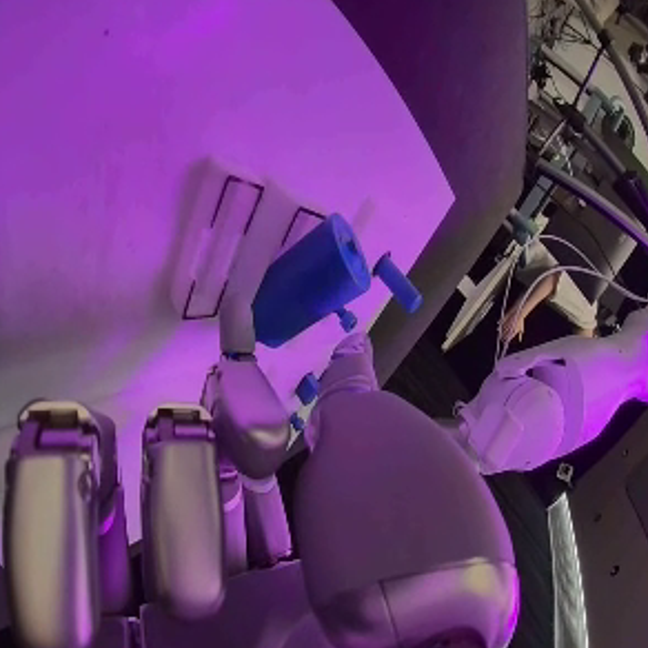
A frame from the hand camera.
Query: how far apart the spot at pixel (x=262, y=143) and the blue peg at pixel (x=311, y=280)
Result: roughly 5.2 cm
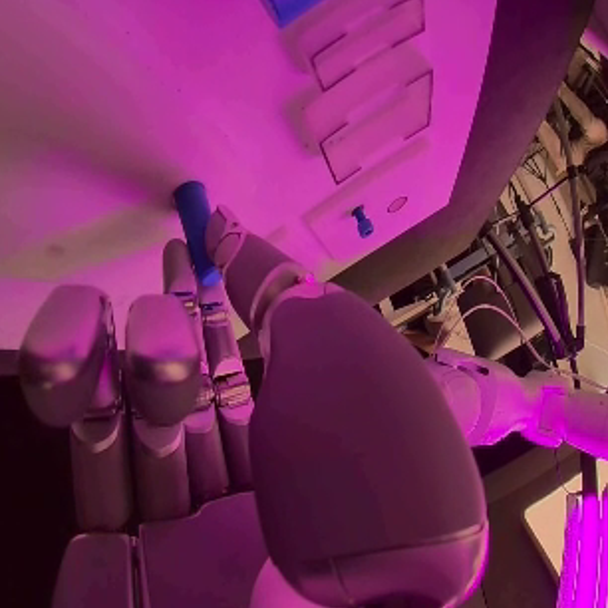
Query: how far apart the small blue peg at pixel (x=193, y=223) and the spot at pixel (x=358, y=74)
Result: roughly 9.7 cm
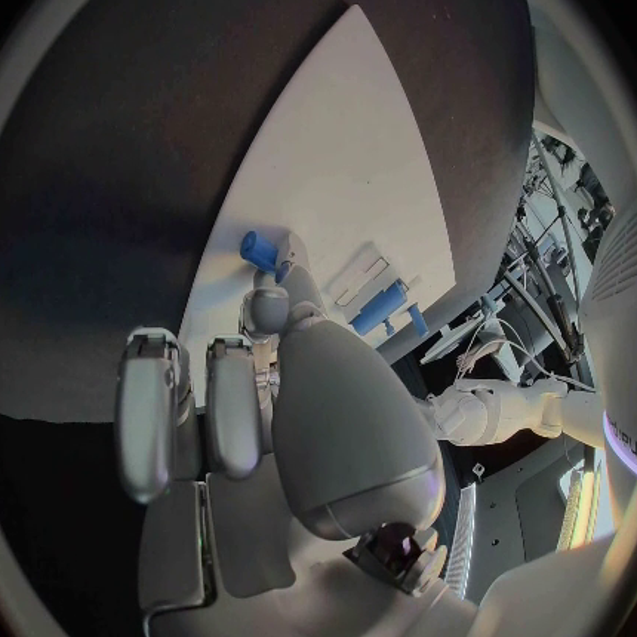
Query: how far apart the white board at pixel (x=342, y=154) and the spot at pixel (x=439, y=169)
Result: roughly 9.0 cm
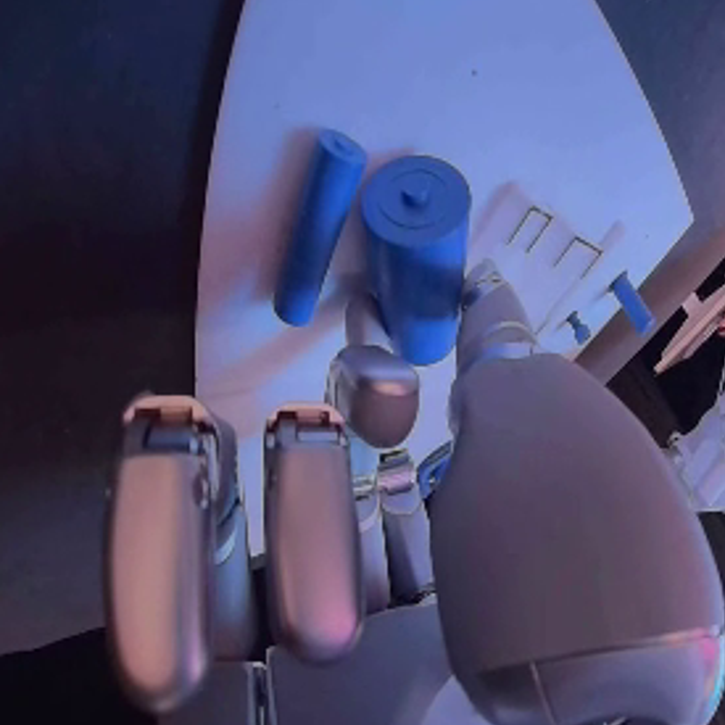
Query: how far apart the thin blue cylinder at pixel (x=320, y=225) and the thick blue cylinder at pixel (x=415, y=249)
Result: roughly 2.7 cm
